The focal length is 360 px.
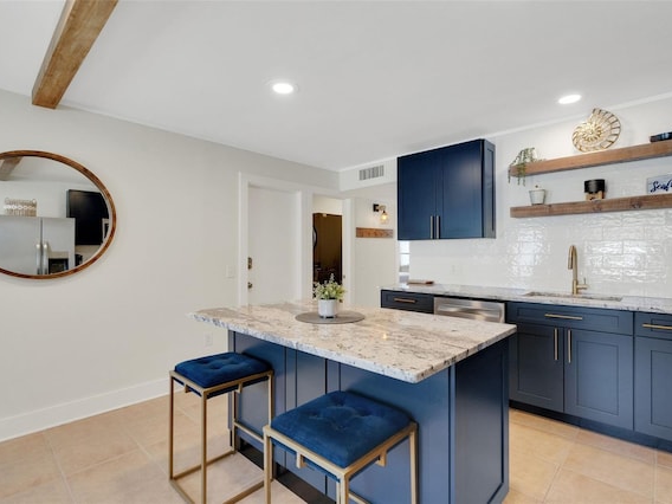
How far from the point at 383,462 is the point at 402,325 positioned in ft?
2.16

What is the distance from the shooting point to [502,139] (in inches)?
135

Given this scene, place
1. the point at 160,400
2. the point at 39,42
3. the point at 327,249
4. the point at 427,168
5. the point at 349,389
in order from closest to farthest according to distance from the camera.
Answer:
the point at 349,389 → the point at 39,42 → the point at 160,400 → the point at 427,168 → the point at 327,249

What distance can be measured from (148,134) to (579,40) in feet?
10.7

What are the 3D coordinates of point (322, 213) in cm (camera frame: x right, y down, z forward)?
(-21, -59, 547)

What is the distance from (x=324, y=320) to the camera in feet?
6.30

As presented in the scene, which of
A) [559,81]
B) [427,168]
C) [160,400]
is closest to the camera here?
[559,81]

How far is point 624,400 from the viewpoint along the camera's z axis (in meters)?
2.36

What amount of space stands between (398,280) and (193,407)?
398 cm

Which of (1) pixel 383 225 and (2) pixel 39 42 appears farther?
(1) pixel 383 225

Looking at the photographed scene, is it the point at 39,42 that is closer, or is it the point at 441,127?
the point at 39,42

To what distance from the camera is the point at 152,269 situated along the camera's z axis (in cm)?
322

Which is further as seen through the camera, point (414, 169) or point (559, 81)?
point (414, 169)

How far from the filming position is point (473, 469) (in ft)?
4.95

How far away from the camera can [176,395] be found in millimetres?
3224

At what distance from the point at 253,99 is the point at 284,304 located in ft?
5.09

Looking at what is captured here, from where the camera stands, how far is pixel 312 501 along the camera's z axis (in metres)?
1.85

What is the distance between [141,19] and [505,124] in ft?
9.45

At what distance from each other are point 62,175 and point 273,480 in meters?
2.65

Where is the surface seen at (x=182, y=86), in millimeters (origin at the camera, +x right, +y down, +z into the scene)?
(-1068, -1152, 2486)

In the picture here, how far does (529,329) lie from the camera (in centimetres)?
274

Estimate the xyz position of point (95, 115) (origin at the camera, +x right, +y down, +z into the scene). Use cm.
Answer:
(-196, -111, 290)

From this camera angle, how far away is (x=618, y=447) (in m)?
2.35
